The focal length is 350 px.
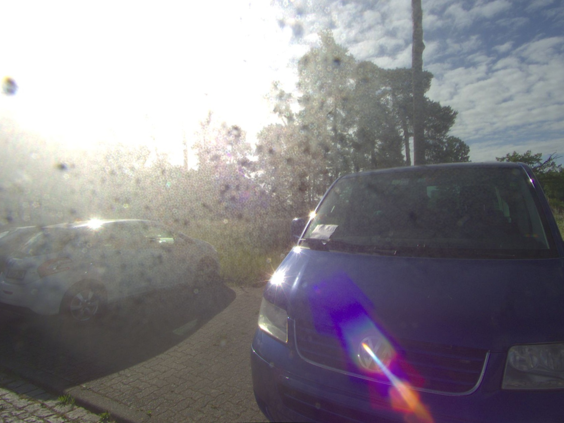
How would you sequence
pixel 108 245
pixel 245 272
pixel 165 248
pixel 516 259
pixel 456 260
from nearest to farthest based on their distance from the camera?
pixel 516 259
pixel 456 260
pixel 108 245
pixel 165 248
pixel 245 272

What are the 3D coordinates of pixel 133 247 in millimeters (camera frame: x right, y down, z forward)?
(-2465, 580, 5680)

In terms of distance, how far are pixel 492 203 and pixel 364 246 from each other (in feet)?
5.29

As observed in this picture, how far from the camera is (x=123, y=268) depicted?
215 inches

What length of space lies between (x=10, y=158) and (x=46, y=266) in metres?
19.9

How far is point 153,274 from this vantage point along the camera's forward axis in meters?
5.93

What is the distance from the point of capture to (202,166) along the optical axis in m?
61.3

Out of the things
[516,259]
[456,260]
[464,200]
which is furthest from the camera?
[464,200]

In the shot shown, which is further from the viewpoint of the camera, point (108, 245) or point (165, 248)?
point (165, 248)

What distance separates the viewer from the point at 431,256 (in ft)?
6.87

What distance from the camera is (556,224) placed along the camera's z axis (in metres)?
2.10

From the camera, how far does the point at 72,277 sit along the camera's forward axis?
477 cm

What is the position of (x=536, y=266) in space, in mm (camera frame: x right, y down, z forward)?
(1322, 276, 1826)

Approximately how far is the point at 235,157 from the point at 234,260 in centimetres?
5287

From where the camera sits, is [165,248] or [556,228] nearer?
[556,228]

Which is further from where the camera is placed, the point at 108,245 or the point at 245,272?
the point at 245,272

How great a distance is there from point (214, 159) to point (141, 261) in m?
57.8

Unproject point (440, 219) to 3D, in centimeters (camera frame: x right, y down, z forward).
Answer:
(227, 11, 504)

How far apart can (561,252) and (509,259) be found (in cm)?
29

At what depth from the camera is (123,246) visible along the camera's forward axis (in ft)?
18.2

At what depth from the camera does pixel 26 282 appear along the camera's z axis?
15.5 ft

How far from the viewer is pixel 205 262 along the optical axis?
23.3 feet

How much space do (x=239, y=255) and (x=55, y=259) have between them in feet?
17.1
